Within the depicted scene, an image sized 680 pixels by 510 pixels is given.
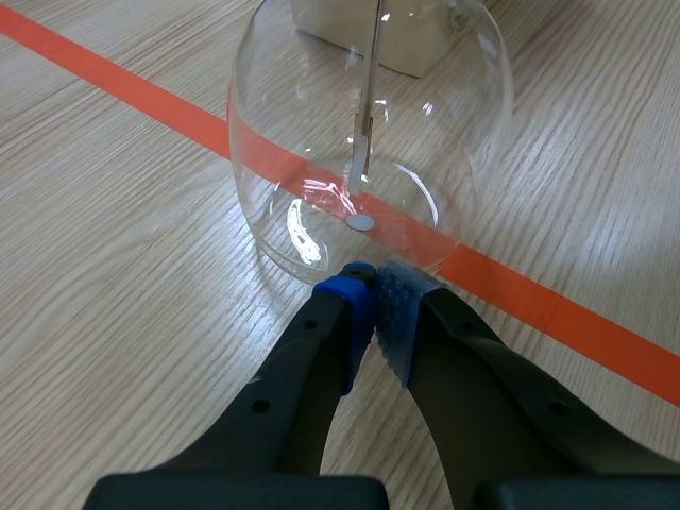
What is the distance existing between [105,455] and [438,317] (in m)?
0.116

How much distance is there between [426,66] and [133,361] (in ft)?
0.707

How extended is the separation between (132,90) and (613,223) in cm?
25.6

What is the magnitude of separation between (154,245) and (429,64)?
0.181 meters

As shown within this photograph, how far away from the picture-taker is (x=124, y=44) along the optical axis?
0.822 ft

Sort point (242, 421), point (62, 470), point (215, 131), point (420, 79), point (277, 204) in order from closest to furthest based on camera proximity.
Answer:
point (242, 421) → point (62, 470) → point (277, 204) → point (215, 131) → point (420, 79)

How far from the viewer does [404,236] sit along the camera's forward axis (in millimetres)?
180

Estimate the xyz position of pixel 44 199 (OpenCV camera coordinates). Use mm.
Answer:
(-136, -29, 187)

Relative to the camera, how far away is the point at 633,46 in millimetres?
267

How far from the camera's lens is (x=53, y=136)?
0.684ft

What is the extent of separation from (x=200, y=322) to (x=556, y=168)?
18.3 centimetres

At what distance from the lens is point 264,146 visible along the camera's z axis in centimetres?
20.6

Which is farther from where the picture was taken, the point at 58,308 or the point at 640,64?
the point at 640,64

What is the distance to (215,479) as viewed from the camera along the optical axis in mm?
53

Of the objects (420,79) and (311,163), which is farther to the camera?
(420,79)

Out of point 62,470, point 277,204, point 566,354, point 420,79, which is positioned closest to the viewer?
point 62,470

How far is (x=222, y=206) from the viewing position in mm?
188

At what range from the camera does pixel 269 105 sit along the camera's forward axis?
224 millimetres

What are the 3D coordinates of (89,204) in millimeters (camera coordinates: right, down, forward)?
(-114, -27, 187)

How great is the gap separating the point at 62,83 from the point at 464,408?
10.39 inches

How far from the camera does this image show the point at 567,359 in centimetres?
15.6

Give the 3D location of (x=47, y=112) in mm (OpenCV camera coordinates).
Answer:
(-156, -80, 217)

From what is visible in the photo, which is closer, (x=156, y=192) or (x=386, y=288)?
(x=386, y=288)
